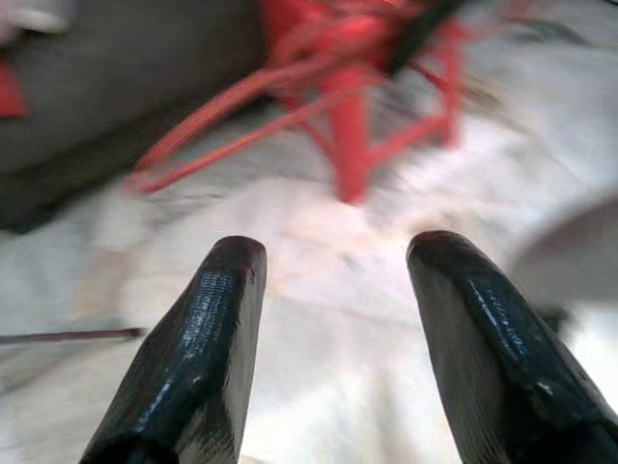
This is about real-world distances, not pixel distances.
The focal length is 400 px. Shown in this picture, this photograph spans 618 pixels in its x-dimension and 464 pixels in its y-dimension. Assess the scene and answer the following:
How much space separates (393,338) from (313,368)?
0.166 metres

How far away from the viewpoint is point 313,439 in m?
0.682

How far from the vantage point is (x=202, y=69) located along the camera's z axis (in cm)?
85.3

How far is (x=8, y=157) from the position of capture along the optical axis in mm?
837

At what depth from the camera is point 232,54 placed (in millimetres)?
857

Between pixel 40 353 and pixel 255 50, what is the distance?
83.8 centimetres

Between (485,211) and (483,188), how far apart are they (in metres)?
0.072

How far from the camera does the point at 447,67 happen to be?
0.824 meters

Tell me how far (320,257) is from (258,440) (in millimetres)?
384

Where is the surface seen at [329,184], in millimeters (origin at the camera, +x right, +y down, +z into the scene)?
(45, -119, 1005)

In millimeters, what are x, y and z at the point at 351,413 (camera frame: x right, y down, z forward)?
(71, 327, 696)

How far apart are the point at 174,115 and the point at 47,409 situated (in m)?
0.684

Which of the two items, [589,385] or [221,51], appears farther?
[221,51]

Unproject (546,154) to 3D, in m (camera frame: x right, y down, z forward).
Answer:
(0.576, -0.188, 0.956)

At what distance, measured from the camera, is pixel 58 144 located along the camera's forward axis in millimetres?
836

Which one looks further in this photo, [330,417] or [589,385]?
[330,417]

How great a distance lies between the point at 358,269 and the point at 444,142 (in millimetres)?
425

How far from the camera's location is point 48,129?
32.76 inches

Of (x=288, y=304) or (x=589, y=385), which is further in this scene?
(x=288, y=304)

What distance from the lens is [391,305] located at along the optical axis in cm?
79.9

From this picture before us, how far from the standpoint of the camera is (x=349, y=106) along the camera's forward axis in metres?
0.764
